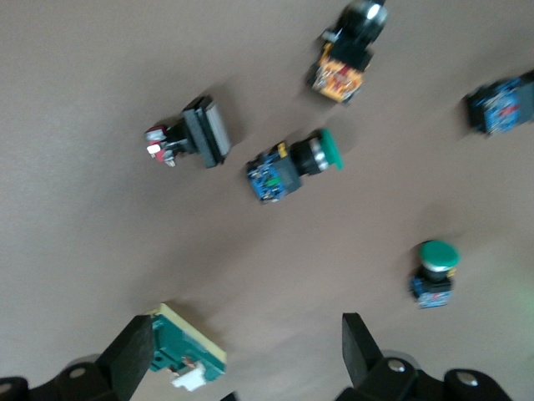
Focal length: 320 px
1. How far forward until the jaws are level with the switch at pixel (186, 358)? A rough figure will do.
7 in
